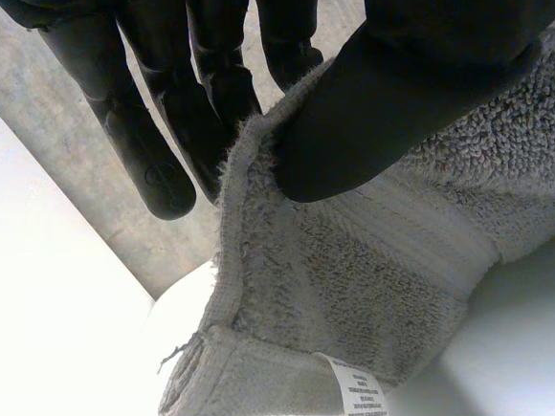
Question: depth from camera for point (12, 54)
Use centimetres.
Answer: 58.2 centimetres

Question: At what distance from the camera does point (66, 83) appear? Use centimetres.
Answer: 60.0 centimetres

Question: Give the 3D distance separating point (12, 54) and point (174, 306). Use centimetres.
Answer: 47.4 centimetres

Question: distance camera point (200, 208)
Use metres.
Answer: 0.671 metres

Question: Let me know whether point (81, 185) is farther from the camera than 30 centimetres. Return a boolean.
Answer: true

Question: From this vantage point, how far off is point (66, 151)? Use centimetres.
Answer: 62.3 centimetres

